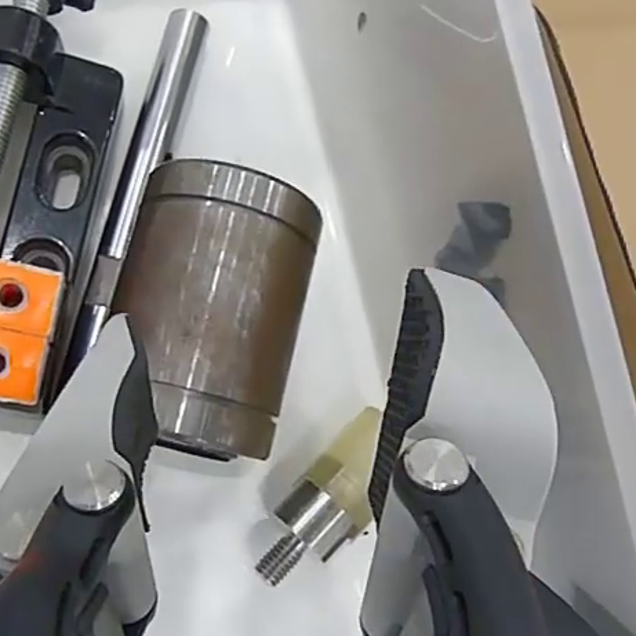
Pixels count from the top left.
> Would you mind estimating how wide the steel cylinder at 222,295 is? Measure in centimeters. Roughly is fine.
5
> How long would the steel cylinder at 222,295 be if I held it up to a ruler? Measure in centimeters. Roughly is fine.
7
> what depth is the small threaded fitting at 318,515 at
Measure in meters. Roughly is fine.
0.19
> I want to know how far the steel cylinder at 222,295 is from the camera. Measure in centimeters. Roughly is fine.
17
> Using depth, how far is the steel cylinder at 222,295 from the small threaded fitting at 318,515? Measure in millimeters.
72
